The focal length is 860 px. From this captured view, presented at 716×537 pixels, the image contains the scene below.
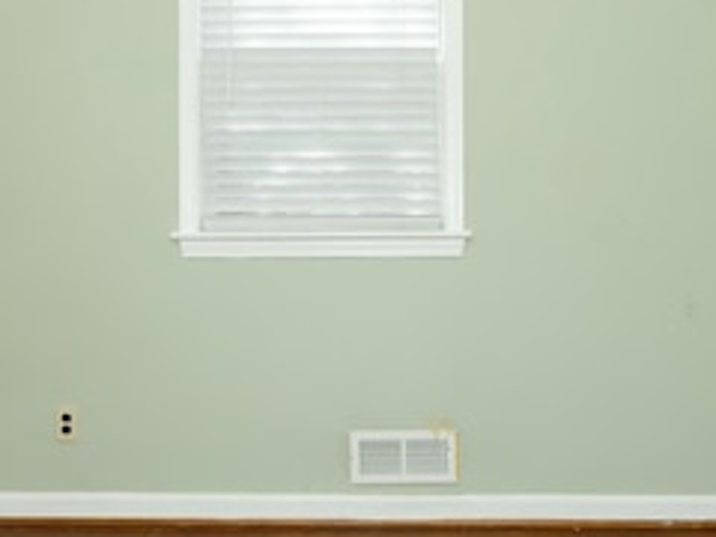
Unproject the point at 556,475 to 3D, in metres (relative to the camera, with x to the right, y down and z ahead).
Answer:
(0.69, 0.72, 3.01)

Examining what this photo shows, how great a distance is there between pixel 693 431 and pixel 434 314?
987 mm

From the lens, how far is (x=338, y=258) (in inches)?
118

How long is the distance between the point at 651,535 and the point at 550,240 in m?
1.05

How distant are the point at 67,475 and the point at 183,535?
481 mm

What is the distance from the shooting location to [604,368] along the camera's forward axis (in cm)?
300

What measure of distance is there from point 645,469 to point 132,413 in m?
1.81

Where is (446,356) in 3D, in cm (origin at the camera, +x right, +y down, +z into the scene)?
(31, 31, 301)

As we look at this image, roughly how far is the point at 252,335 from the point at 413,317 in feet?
1.87

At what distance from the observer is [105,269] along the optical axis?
3.02 metres

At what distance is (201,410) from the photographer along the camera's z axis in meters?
3.03

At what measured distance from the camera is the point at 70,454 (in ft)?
9.96

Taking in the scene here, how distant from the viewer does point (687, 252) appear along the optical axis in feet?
9.78

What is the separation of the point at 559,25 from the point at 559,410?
133cm

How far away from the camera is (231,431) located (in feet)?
9.94

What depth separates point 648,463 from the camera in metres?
3.00

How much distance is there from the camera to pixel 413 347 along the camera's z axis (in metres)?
3.02

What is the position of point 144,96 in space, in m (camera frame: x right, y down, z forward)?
(-0.74, -0.60, 2.99)
